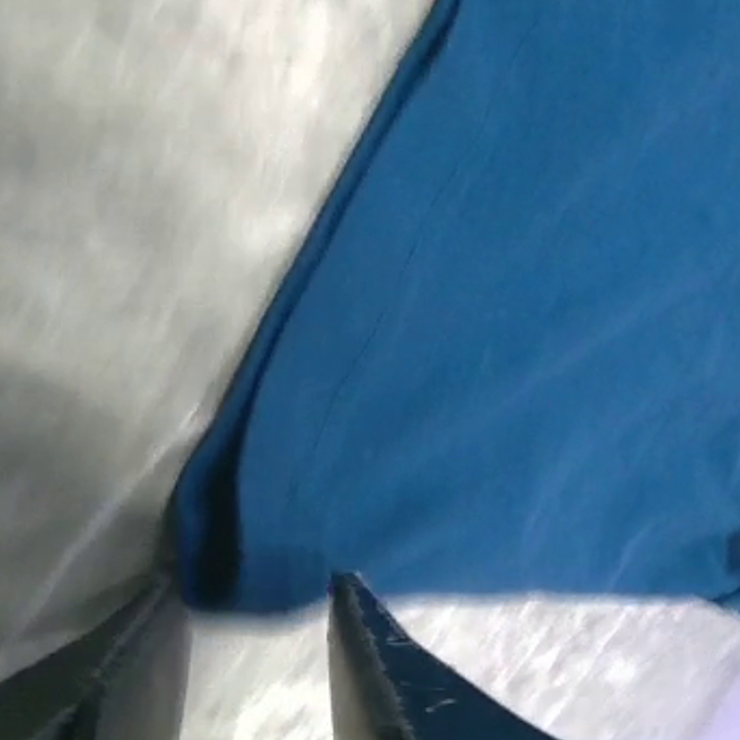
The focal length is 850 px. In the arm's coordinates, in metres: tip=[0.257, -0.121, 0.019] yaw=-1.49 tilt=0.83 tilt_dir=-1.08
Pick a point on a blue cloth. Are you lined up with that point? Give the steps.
Blue cloth: at (650, 221)
Where the gripper would land, going straight down: (219, 561)
Error right in the image ≈ 0.138 m
Error up in the image ≈ 0.037 m
Image right, in the arm's axes = (cos(yaw), sin(yaw)) = (cos(-1.49), sin(-1.49)) = (0.081, -0.997)
Image up, in the arm's axes = (-sin(yaw), cos(yaw)) = (0.997, 0.081)
Move = error right × image right + error up × image up = 0.138 × (0.081, -0.997) + 0.037 × (0.997, 0.081) = (0.048, -0.135) m
Target = tip + move = (0.257, -0.121) + (0.048, -0.135) = (0.305, -0.256) m
Length of the move = √(0.048² + (-0.135)²) = 0.143 m
Lined up (within 0.02 m)? 0.143 ≥ 0.02, so no
